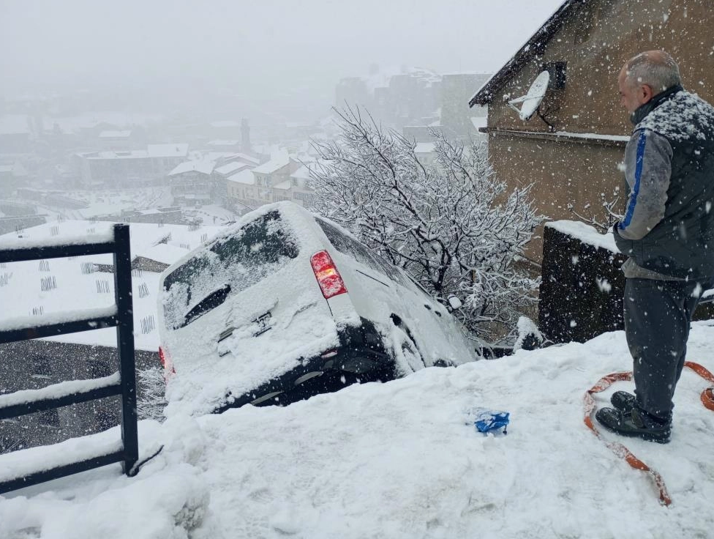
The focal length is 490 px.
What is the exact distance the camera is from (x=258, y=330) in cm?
356

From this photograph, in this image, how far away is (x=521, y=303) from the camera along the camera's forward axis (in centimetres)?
1126

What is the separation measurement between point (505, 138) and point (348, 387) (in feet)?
40.6

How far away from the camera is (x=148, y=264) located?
2039 centimetres

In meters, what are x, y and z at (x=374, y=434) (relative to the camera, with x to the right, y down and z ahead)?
(0.10, 0.93, 2.74)

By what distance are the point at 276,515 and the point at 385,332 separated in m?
1.74

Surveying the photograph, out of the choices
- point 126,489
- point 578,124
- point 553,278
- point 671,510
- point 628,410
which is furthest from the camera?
point 578,124

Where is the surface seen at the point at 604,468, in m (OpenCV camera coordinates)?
(1.23, 0.98, 2.41)

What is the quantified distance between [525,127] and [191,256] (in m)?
11.0

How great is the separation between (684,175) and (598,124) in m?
9.76

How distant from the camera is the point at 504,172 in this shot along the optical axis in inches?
554

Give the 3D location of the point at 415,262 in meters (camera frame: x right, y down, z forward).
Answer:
(1.27, -0.15, 10.46)

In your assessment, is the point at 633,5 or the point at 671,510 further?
the point at 633,5

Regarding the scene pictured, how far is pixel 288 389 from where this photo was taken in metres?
3.44

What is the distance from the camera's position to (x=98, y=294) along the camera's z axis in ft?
55.3

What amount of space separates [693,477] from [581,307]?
3.14m

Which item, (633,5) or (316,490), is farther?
(633,5)

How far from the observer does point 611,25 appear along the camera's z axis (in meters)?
10.1

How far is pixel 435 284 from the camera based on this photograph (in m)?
9.97

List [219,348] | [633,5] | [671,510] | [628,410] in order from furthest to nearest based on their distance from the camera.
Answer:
[633,5], [219,348], [628,410], [671,510]

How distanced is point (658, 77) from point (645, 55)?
15cm

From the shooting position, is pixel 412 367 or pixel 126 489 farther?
pixel 412 367

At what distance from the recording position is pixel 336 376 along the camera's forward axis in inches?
140
